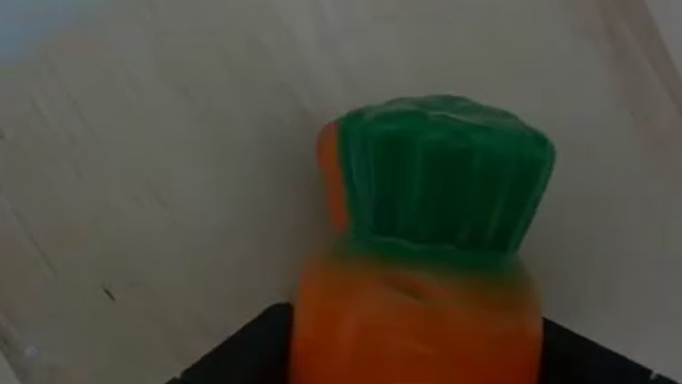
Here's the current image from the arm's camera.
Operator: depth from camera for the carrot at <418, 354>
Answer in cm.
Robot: approximately 7.4cm
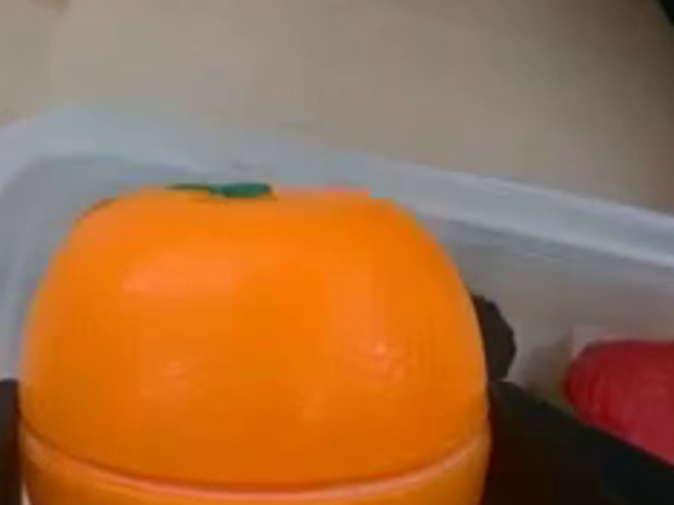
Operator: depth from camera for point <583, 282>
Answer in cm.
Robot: approximately 23.5cm
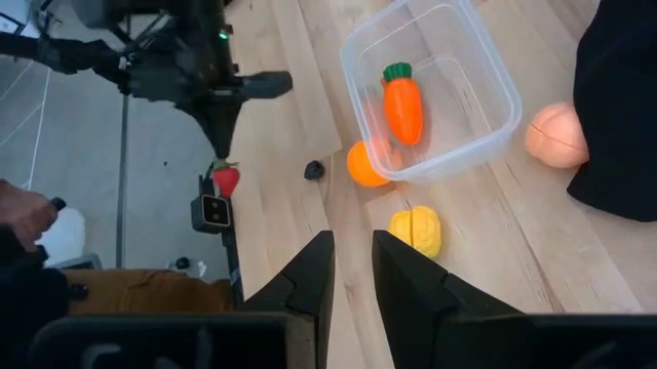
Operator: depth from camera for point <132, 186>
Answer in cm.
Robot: approximately 234.5cm
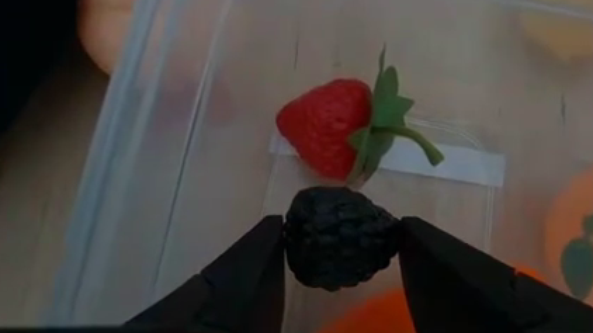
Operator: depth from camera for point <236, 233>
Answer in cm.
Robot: approximately 15.2cm
